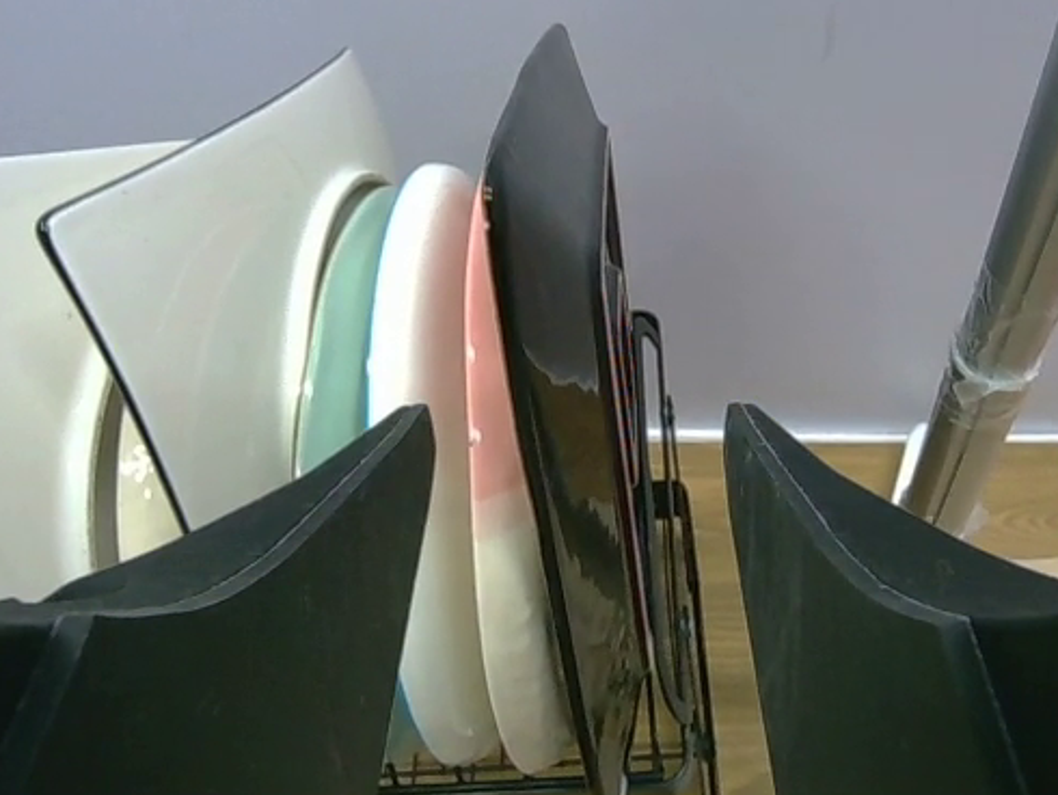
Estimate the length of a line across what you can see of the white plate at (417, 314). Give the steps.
True size ≈ 17.0 cm
Edges: (416, 170), (440, 759)
Size in the image = √((440 - 416)² + (759 - 170)²) = 589 px
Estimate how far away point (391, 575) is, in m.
0.119
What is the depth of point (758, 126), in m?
0.431
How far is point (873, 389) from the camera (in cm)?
59.2
